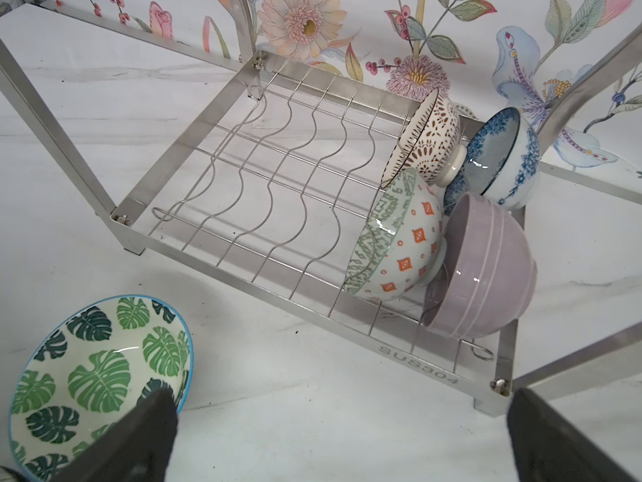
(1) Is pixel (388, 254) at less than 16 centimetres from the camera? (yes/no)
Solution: No.
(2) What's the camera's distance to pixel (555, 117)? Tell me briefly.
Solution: The distance between the lens and pixel (555, 117) is 33.2 centimetres.
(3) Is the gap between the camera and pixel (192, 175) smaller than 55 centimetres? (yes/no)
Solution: Yes.
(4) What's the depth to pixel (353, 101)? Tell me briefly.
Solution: The depth of pixel (353, 101) is 44.1 centimetres.
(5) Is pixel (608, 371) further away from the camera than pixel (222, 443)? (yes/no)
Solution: No.
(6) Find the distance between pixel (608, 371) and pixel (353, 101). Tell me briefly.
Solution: A string stretched from pixel (608, 371) to pixel (353, 101) would measure 37.3 centimetres.
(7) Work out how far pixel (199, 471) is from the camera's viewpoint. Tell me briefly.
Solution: The distance from the camera to pixel (199, 471) is 29.1 centimetres.
